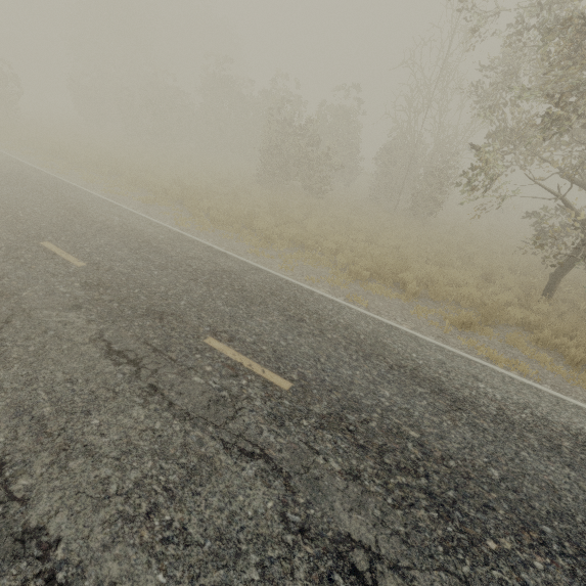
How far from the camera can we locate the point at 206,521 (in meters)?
3.01

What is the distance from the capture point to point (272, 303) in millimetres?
7045

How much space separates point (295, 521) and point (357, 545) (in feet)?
2.04

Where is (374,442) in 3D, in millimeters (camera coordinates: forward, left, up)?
(4217, -1046, -1924)

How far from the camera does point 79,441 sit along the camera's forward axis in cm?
342

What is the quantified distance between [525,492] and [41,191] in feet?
45.9

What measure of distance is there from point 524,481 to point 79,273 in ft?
26.2

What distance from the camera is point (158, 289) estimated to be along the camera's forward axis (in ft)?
21.2

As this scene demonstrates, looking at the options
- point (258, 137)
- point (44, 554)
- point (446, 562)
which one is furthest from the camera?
point (258, 137)

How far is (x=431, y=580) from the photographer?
117 inches

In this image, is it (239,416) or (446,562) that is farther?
(239,416)

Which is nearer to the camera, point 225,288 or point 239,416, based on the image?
point 239,416

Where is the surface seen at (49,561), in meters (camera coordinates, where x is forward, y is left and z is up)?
(2.53, 1.96, -2.16)

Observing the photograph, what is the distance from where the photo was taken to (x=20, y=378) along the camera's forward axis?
3.95 m

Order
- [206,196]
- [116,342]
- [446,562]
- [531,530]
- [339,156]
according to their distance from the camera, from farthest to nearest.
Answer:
[339,156] → [206,196] → [116,342] → [531,530] → [446,562]

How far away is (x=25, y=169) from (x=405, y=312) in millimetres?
15047

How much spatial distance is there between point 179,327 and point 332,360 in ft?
8.78

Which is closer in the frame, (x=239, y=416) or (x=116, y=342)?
(x=239, y=416)

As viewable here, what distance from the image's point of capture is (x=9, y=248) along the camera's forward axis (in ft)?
22.0

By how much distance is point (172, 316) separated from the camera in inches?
226

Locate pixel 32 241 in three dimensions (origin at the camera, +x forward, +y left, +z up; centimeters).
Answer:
(715, 583, 114)

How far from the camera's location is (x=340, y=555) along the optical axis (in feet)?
9.79
